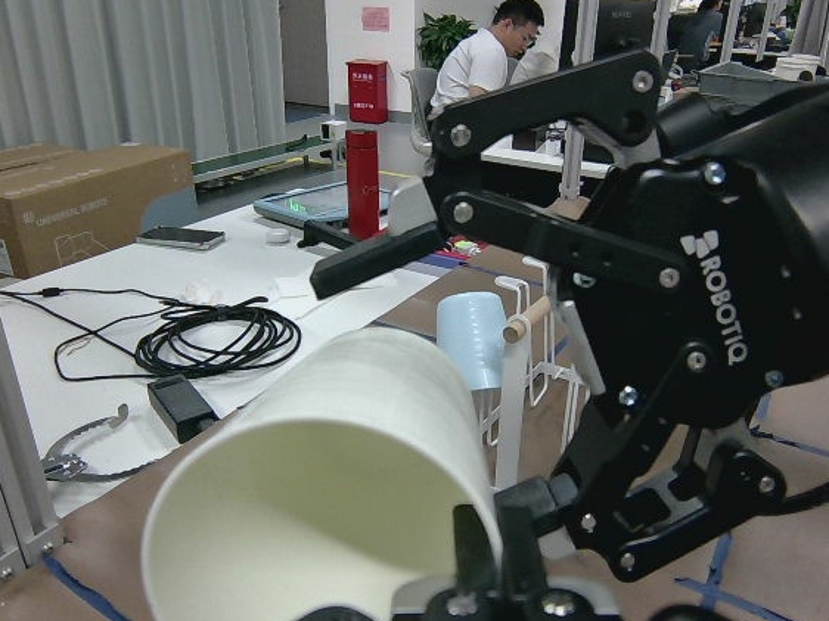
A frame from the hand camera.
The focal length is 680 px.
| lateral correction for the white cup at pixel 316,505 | Left. |
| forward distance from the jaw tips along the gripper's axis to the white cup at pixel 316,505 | 34 millimetres. |
